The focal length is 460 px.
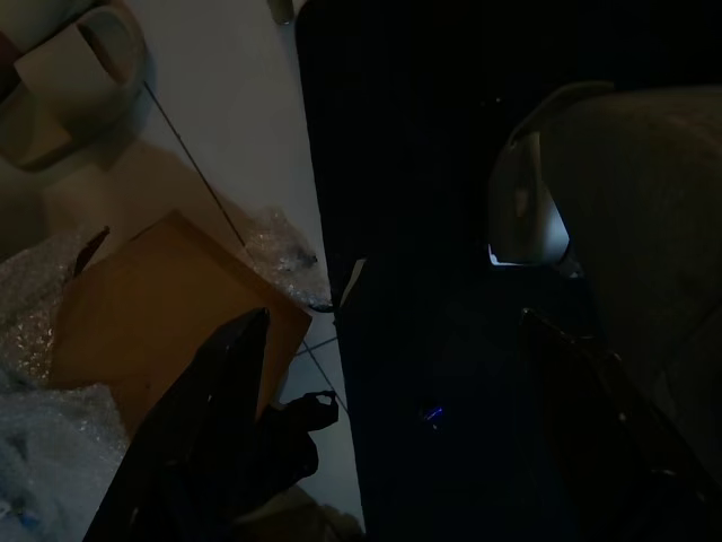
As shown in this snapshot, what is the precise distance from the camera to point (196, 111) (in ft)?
2.15

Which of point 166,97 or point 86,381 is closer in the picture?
point 86,381

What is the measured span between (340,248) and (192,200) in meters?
0.24

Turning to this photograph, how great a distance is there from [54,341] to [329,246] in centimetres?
35.2

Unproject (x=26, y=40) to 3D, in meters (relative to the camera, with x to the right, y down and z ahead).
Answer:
(-0.399, -0.271, 0.551)

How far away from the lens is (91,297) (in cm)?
45.1

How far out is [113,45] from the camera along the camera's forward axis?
0.59 metres

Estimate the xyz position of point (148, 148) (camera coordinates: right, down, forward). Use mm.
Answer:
(-312, -175, 669)

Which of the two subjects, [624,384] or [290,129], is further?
[290,129]

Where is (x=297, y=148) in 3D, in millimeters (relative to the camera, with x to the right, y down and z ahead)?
(-96, -171, 656)

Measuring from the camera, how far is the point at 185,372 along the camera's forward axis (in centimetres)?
8.3

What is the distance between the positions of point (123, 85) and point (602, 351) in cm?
66.7

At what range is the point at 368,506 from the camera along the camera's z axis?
826 millimetres

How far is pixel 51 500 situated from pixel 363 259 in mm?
429

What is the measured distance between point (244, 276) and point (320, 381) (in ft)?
0.79

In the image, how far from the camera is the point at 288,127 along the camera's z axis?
65.2cm

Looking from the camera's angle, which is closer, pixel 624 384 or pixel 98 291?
pixel 624 384

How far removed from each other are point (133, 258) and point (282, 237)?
7.98 inches

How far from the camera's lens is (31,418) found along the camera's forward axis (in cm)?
35.5

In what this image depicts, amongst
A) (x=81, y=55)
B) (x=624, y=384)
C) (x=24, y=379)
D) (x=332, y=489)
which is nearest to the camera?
(x=624, y=384)

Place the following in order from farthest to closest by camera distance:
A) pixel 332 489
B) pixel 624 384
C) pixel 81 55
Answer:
pixel 332 489 > pixel 81 55 > pixel 624 384

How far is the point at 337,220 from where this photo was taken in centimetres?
65.2

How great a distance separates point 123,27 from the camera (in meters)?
0.58
